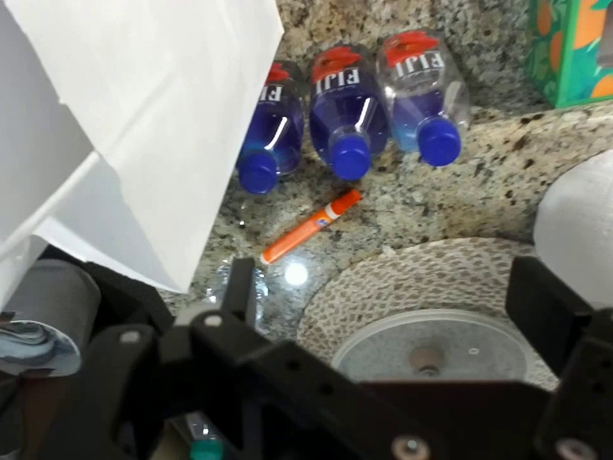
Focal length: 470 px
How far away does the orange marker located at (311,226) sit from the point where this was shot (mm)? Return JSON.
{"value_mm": 465}
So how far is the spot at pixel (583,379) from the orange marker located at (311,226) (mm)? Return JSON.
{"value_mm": 381}
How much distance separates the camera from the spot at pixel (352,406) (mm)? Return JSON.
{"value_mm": 79}
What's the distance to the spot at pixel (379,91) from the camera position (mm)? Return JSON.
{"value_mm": 401}
